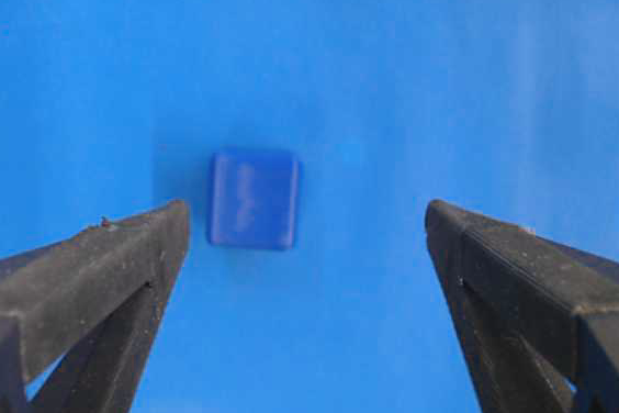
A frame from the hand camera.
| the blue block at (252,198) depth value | 29.6 cm |
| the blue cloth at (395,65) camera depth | 33.2 cm |
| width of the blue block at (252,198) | 3.7 cm |
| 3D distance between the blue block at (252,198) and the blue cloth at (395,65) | 9.7 cm |
